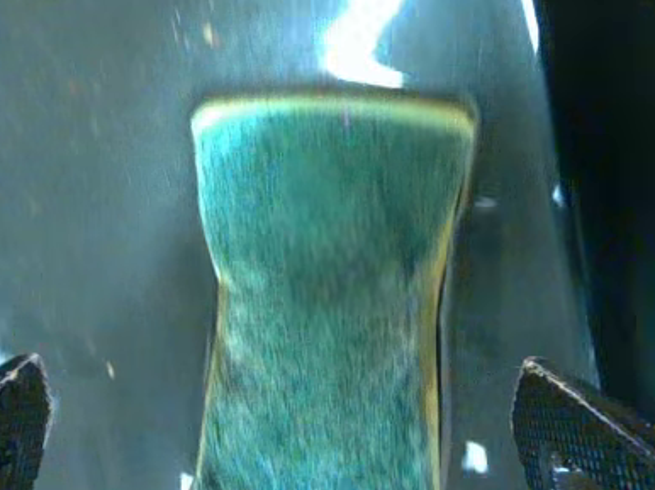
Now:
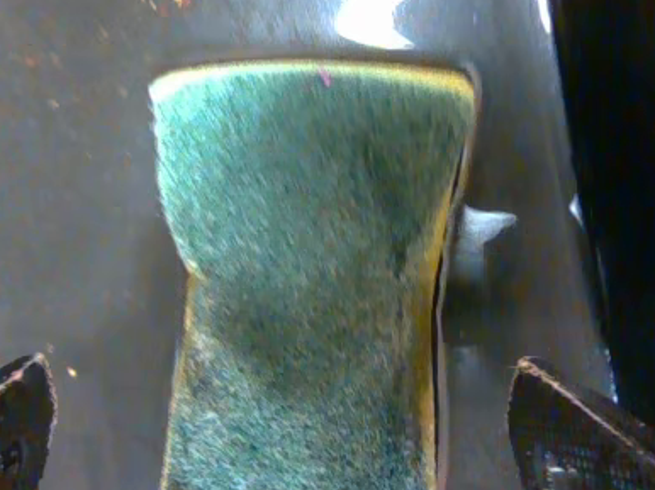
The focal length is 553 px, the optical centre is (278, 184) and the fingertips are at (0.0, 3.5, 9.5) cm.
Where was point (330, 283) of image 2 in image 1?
[348, 295]
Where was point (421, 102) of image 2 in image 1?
[428, 139]
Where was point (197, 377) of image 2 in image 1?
[230, 376]
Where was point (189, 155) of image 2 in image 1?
[226, 183]
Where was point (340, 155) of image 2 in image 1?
[358, 185]
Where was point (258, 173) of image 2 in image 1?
[287, 201]
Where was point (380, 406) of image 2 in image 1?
[392, 401]
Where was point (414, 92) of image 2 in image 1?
[422, 130]
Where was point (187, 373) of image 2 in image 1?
[220, 372]
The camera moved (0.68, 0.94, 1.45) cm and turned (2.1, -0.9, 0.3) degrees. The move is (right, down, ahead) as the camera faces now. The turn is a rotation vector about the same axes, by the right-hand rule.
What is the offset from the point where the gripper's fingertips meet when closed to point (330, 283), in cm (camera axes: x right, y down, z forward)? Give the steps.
In image 1: (348, 295)
Lens distortion: small
Without the rotation = (348, 295) rotated by (-2.1, 0.9, -0.3) degrees = (358, 316)
Disparity in y = 316 - 283 = 33 px
Pixels from centre = 316 - 184 = 132 px
Depth = (focal length × move down - pixels from centre × move ahead) / disparity = (553 × 0.94 - 132 × 1.45) / 33 = (519.82 - 191.4) / 33 = 328.42 / 33 = 10.0 cm
Right of the camera = (x - centre x) × depth / focal length = (330 - 278) × 10.0 / 553 = 0.9 cm
Down from the camera = (y - centre y) × depth / focal length = (283 - 184) × 10.0 / 553 = 1.8 cm
From the fingertips = (right, down, depth) - fingertips = (0.9, 1.8, 10.0) - (0.0, 3.5, 9.5) = (0.9, -1.7, 0.5) cm
If I closed now, would that point be between the fingertips? maybe
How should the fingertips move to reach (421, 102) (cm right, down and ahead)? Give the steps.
In image 1: (428, 139)
Lens distortion: small
Without the rotation = (428, 139) rotated by (-2.1, 0.9, -0.3) degrees = (437, 158)
Disparity in y = 158 - 102 = 56 px
Pixels from centre = 158 - 184 = -26 px
Depth = (focal length × move down - pixels from centre × move ahead) / disparity = (553 × 0.94 - (-26) × 1.45) / 56 = (519.82 - (-37.7)) / 56 = 557.52 / 56 = 10.0 cm
Right of the camera = (x - centre x) × depth / focal length = (421 - 278) × 10.0 / 553 = 2.6 cm
Down from the camera = (y - centre y) × depth / focal length = (102 - 184) × 10.0 / 553 = -1.5 cm
From the fingertips = (right, down, depth) - fingertips = (2.6, -1.5, 10.0) - (0.0, 3.5, 9.5) = (2.6, -5.0, 0.5) cm
If I closed now, would that point be between the fingertips? no
